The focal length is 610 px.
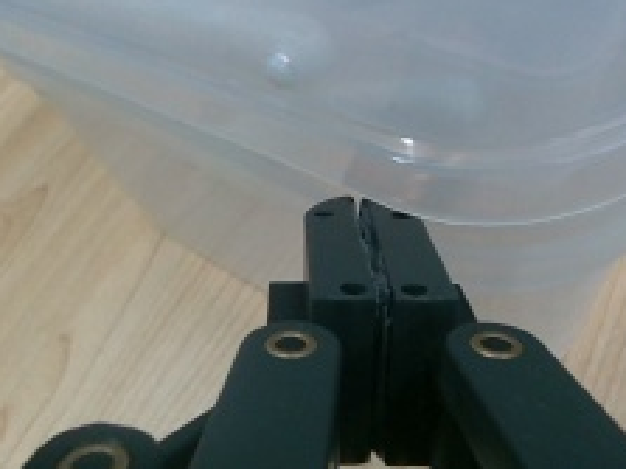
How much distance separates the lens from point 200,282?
0.742 ft

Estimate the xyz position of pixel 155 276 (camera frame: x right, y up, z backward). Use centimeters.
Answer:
(-6.0, -1.6, -23.2)

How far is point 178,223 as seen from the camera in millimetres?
219

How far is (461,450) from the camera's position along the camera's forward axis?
77 millimetres

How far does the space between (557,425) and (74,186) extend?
244 millimetres

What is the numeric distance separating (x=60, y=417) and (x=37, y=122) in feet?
0.49

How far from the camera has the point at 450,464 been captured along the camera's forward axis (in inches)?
3.13

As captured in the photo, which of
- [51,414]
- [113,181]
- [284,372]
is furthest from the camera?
[113,181]

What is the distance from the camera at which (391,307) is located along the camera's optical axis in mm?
86

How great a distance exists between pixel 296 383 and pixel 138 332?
0.16m

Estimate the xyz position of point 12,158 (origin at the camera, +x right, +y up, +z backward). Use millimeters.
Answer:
(-139, 35, -283)

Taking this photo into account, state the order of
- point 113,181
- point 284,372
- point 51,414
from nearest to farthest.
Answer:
1. point 284,372
2. point 51,414
3. point 113,181

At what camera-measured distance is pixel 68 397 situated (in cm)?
21.3

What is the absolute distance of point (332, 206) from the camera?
126 mm

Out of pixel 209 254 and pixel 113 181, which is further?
pixel 113 181

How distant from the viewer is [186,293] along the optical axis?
0.737ft

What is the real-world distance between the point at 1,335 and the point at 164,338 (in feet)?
0.23

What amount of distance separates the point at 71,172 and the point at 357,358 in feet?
0.72

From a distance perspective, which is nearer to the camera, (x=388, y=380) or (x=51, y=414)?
(x=388, y=380)

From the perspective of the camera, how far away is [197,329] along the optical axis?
216 millimetres

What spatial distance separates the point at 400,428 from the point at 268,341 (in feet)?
0.09

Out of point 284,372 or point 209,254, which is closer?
point 284,372

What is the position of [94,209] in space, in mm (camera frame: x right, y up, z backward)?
(-92, 10, -256)
